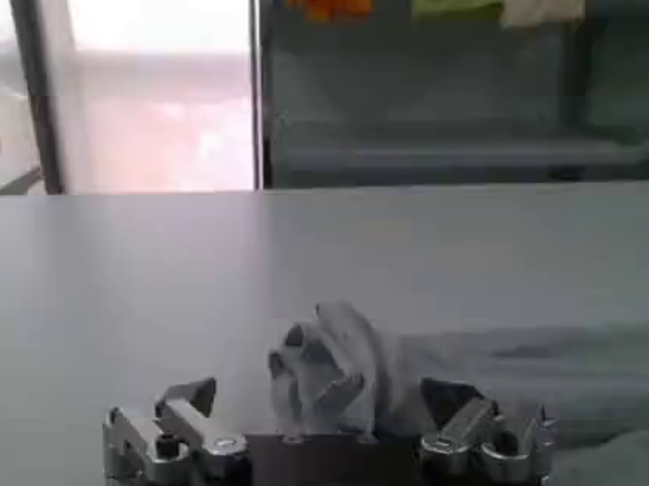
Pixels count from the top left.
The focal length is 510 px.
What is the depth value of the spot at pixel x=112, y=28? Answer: ~1.57 m.
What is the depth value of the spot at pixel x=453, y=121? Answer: ~1.55 m.
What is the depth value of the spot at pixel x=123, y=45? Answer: ~1.59 m.
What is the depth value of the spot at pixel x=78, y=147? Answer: ~1.68 m.
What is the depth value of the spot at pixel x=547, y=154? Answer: ~1.25 m.
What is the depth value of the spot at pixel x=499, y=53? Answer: ~1.53 m.
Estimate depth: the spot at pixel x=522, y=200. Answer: ~0.62 m.
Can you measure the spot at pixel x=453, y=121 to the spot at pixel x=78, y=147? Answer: ~1.21 m.
